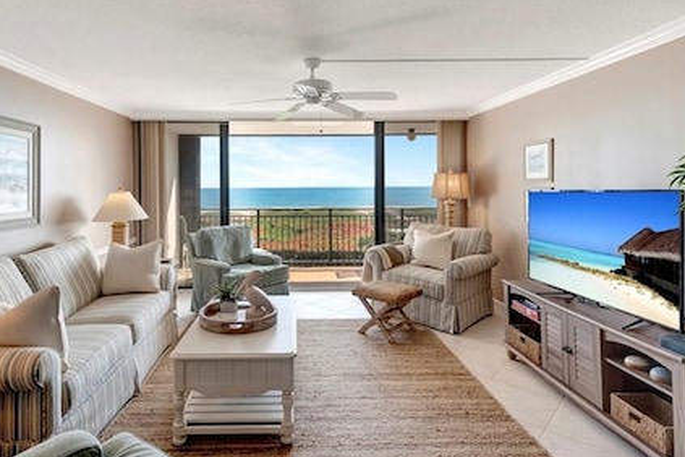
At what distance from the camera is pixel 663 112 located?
284 cm

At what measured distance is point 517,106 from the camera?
14.8ft

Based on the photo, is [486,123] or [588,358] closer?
[588,358]

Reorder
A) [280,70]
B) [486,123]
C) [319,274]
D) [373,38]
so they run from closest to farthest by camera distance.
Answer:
[373,38]
[280,70]
[486,123]
[319,274]

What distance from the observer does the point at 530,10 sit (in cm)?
231

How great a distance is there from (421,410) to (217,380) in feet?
4.31

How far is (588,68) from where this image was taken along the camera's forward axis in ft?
11.3

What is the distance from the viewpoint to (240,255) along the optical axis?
5.01m

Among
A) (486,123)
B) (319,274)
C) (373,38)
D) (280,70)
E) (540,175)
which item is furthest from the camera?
(319,274)

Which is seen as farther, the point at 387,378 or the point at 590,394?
the point at 387,378

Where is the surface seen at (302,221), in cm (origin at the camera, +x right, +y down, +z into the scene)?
(-73, -15, 723)

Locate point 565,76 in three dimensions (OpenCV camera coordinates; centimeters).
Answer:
(185, -129, 368)

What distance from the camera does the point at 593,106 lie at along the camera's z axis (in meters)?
3.45

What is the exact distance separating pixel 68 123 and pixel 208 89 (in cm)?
134

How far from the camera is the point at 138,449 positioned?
1.55 m

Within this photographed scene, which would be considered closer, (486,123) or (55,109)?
(55,109)

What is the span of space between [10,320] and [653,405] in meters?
3.37

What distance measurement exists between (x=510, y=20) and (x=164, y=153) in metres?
4.33

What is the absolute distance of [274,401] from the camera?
2.76m

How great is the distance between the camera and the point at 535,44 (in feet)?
9.56

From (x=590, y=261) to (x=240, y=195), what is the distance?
5056 millimetres

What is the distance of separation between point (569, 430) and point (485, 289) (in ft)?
6.62

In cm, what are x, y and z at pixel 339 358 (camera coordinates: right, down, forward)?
(-5, 104, 359)
